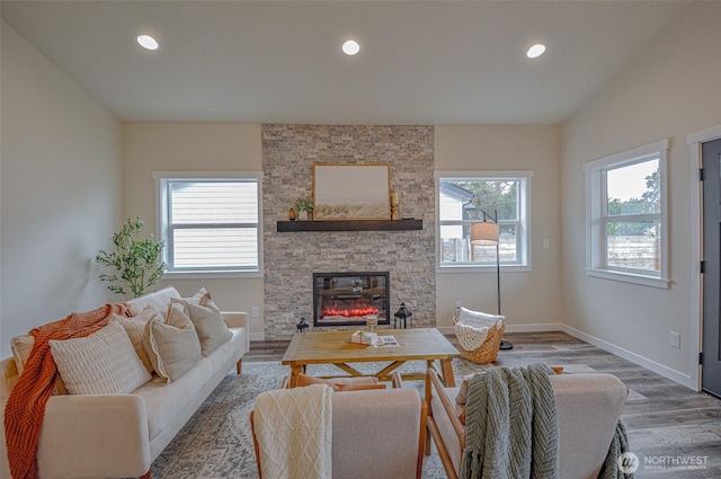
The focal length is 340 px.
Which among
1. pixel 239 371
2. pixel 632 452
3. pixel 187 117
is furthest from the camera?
pixel 187 117

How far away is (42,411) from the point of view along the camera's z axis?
1591 millimetres

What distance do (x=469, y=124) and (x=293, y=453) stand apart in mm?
4223

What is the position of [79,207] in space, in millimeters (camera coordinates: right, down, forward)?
(-2849, -320, 3457)

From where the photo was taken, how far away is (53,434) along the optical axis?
1604 millimetres

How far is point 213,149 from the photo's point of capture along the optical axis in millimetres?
4254

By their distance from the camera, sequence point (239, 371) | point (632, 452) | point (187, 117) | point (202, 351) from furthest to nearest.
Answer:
point (187, 117)
point (239, 371)
point (202, 351)
point (632, 452)

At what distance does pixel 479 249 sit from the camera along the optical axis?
15.2 ft

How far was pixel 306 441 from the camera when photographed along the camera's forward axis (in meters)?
1.23

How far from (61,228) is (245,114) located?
2170 millimetres

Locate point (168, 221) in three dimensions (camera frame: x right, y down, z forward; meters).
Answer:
(-2.45, -0.23, 4.34)

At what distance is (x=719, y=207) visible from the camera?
2650mm

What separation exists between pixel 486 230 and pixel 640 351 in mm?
1859

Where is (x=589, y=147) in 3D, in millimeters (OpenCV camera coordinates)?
(2678, -1079, 3984)

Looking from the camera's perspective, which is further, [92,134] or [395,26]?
[92,134]

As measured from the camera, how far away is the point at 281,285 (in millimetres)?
4312

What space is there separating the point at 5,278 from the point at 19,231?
40cm

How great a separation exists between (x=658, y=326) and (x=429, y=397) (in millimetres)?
2688

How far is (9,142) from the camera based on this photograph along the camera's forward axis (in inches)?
104

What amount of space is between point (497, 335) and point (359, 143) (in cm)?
273

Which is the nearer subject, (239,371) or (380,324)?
(239,371)

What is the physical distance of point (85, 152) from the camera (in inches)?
139

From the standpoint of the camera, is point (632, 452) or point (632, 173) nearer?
point (632, 452)
